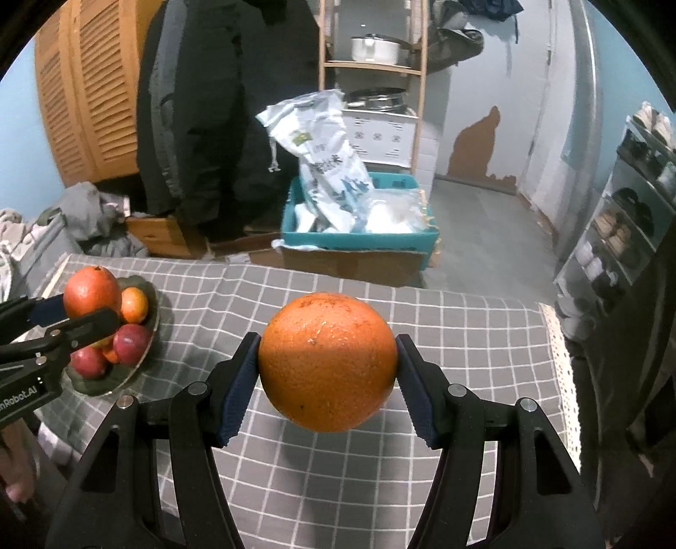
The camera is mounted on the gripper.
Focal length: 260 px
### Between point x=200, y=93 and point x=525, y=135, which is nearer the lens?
point x=200, y=93

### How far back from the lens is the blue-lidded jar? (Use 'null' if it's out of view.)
null

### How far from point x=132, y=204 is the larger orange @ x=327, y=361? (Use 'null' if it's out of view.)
122.3 centimeters

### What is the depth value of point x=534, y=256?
103.1 centimeters

